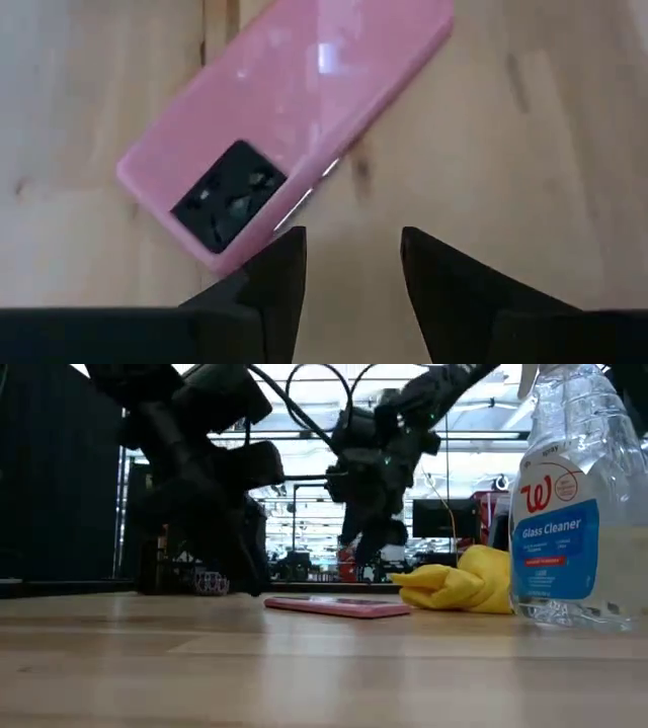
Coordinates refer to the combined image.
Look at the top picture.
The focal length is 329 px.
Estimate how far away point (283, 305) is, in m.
0.071
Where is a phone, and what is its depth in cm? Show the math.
Pixel: (288, 112)
Endpoints: (228, 46), (346, 149)
Size in pixels = √((346 - 228)² + (149 - 46)²) = 157 px
True size ≈ 7.3 cm
Depth = focal length · true size / size in pixels = 329 · 7.3 / 157 = 15.3 cm
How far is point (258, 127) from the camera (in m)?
0.139
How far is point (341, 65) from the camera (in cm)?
14.4
